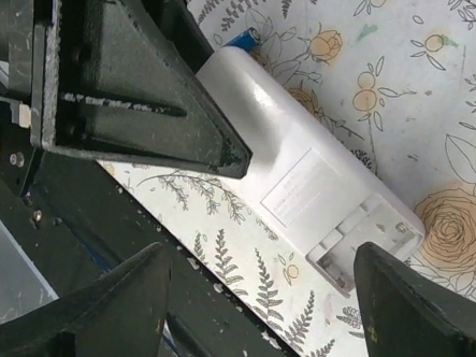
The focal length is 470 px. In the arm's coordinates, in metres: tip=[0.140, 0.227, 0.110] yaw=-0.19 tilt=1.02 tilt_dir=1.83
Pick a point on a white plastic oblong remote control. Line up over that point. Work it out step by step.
White plastic oblong remote control: pixel (312, 190)
Going straight down, the gripper lands at: (383, 231)
Error right in the image ≈ -0.018 m
Error up in the image ≈ 0.020 m
Image right, in the arm's axes = (cos(yaw), sin(yaw)) = (cos(-0.19), sin(-0.19)) = (0.982, -0.189)
Image up, in the arm's axes = (-sin(yaw), cos(yaw)) = (0.189, 0.982)
Move = error right × image right + error up × image up = -0.018 × (0.982, -0.189) + 0.020 × (0.189, 0.982) = (-0.014, 0.023) m
Target = tip + move = (0.140, 0.227) + (-0.014, 0.023) = (0.126, 0.250) m
Distance to move = √((-0.014)² + 0.023²) = 0.027 m
Lined up to begin with (within 0.02 m)? 0.027 ≥ 0.02, so no
